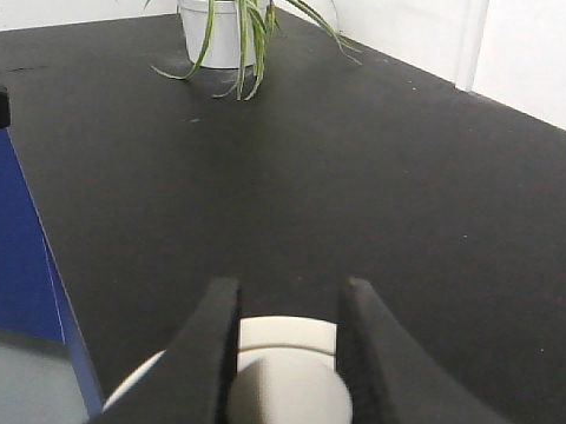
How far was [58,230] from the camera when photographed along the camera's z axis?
64.0 cm

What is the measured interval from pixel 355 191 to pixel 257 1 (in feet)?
1.612

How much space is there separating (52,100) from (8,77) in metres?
0.158

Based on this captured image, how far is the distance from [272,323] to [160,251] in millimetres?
464

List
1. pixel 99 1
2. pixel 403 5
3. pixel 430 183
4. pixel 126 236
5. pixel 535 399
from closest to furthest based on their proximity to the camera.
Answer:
1. pixel 535 399
2. pixel 126 236
3. pixel 430 183
4. pixel 403 5
5. pixel 99 1

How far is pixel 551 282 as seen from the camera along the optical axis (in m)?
0.578

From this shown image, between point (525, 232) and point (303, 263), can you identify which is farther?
point (525, 232)

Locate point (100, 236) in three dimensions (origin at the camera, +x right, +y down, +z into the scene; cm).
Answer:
(-19.5, 2.6, 63.2)

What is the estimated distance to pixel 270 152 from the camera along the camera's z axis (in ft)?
2.650

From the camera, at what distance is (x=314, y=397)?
95 millimetres

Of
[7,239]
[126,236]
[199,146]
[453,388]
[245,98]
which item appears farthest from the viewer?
[7,239]

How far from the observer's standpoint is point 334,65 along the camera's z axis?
113.4 cm

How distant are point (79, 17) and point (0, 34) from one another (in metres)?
0.178

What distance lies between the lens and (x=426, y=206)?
69.3 centimetres

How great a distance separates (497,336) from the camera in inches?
20.15

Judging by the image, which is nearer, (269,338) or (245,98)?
(269,338)

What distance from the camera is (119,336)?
0.507m

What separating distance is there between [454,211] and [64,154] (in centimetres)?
51.3

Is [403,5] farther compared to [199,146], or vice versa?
[403,5]

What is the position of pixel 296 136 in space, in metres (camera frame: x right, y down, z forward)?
(0.020, -0.112, 0.854)

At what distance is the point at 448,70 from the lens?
1.069 m

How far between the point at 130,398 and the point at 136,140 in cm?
78.1

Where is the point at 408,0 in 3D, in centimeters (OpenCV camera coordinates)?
(24.4, -41.1, 111.3)
